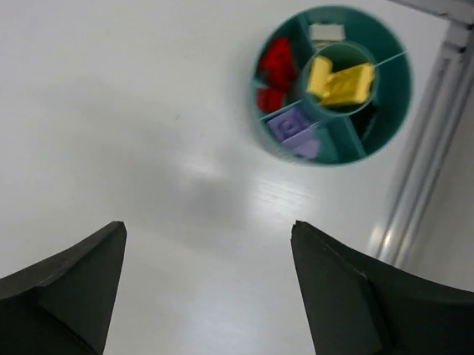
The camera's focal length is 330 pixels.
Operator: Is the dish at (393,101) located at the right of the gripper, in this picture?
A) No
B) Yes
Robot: B
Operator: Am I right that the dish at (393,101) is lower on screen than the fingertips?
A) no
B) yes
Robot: A
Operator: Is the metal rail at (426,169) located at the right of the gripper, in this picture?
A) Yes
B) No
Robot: A
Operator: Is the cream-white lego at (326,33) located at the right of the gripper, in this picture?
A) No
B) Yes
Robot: B
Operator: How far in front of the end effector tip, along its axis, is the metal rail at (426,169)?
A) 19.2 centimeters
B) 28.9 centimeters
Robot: A
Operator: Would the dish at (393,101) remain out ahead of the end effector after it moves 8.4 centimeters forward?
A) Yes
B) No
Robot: A
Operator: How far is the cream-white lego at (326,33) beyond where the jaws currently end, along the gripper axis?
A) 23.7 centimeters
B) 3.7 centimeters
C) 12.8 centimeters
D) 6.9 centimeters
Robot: A
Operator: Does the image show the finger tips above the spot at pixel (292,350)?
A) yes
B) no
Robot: A
